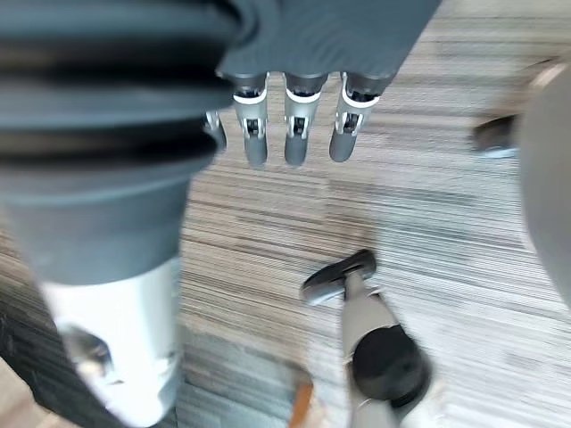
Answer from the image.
### Camera-to-spot at (289, 383) range?
Somewhere near 91.9 cm.

### In the actual world, the spot at (289, 383) is how far from the spot at (471, 337)?
I get 57.2 cm.

### How far away does the spot at (530, 267) sit from the point where this was shot?
I'd say 59.7 cm.

